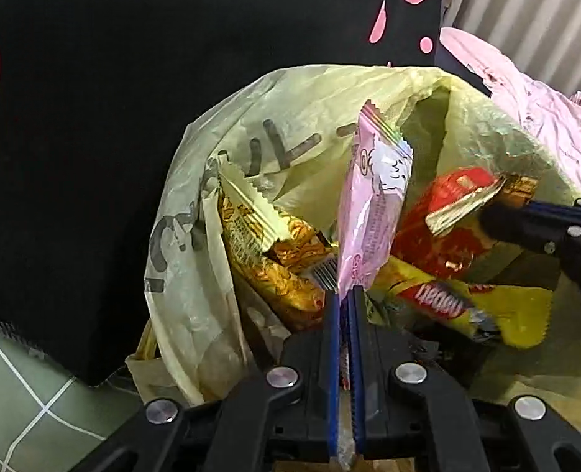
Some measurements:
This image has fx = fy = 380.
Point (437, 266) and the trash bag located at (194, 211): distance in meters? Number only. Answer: 0.114
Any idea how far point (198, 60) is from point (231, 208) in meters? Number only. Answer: 0.073
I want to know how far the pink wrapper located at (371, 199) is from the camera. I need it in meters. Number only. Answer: 0.141
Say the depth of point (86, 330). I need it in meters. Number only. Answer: 0.160
